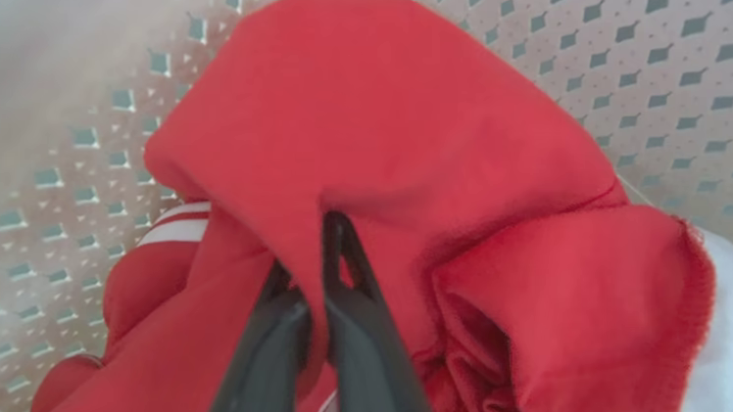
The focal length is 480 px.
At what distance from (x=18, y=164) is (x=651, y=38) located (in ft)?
0.567

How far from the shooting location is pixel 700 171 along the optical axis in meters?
0.168

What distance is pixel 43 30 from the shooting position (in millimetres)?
81

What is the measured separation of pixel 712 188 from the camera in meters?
0.168

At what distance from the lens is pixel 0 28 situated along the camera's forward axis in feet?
0.244

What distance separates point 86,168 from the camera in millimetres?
113

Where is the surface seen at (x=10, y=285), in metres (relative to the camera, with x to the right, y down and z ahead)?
(-0.092, 0.021, 0.112)

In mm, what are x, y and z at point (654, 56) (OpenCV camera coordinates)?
(87, -45, 150)

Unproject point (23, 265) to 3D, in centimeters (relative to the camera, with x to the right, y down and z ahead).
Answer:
(-8.9, 1.6, 11.2)

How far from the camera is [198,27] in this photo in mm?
114

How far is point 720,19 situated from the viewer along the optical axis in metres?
0.132

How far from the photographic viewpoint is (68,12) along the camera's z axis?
8.3 cm

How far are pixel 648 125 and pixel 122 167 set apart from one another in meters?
0.169

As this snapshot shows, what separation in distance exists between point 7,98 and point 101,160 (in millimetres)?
34

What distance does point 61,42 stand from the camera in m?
0.086
